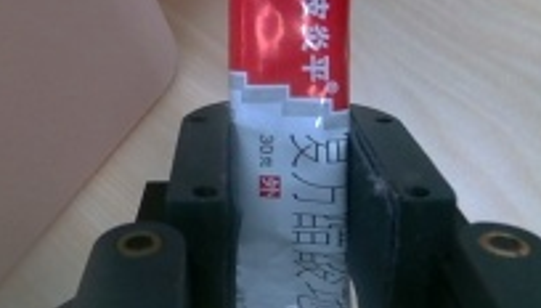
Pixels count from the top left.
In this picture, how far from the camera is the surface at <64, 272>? 223 millimetres
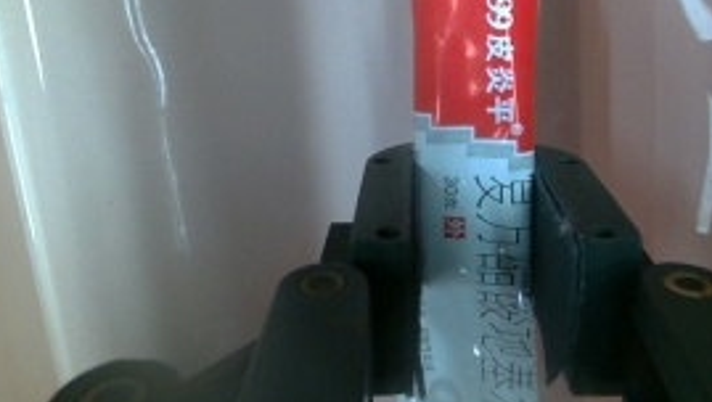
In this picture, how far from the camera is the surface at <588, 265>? 73 millimetres
